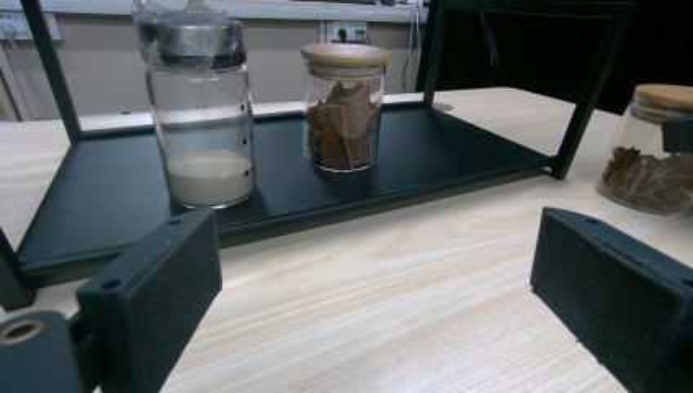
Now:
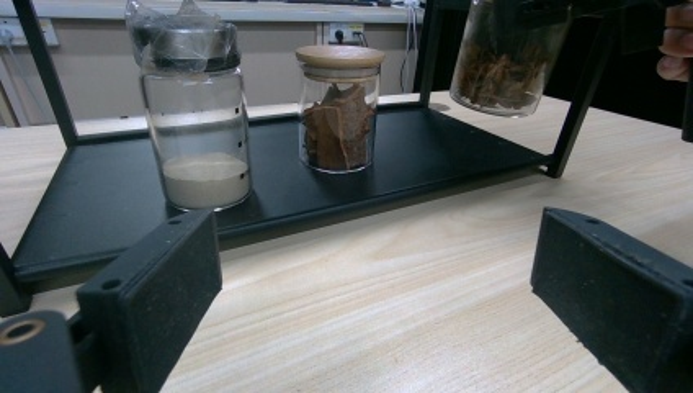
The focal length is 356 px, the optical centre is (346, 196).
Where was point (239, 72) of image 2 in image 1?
[245, 69]
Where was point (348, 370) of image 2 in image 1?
[352, 369]
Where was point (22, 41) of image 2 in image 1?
[25, 35]
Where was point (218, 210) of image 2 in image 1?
[222, 207]
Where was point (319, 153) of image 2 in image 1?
[323, 151]
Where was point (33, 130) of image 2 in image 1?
[35, 125]
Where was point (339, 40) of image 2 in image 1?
[342, 38]
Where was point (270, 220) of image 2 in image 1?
[273, 218]
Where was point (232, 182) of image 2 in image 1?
[237, 179]
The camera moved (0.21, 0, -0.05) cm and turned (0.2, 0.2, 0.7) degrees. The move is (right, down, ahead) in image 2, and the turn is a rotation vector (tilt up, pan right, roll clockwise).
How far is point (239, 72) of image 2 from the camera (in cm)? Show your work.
Match in image 1: (245, 69)
Lens distortion: small
Corrected for the turn = (245, 69) rotated by (-0.2, -0.2, -0.7) degrees = (242, 72)
Shift in x = 242 - 239 = 3 px, too small to triangulate
Estimated depth: about 20.9 cm
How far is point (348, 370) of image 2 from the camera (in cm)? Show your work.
Match in image 1: (352, 369)
Lens distortion: small
Corrected for the turn = (352, 369) rotated by (-0.2, -0.2, -0.7) degrees = (353, 370)
Shift in x = 353 - 348 = 5 px, too small to triangulate
Estimated depth: about 14.5 cm
